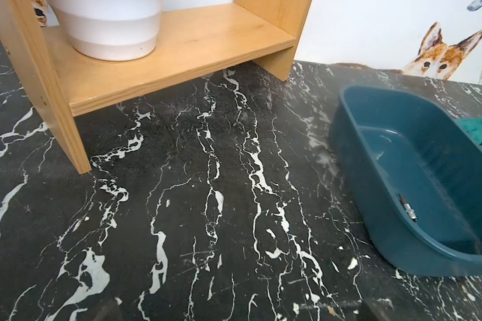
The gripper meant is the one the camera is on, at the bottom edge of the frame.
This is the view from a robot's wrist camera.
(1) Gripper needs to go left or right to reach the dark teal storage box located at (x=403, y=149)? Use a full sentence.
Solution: Relative to the end effector, the dark teal storage box located at (x=403, y=149) falls on the right.
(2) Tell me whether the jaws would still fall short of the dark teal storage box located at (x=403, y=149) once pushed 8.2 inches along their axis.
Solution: Yes
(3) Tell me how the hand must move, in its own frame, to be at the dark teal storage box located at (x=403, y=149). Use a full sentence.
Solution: Using the gripper's own axes, the move from the fingertips to the dark teal storage box located at (x=403, y=149) is 9.7 inches right, 2.3 inches down and 11.6 inches forward.
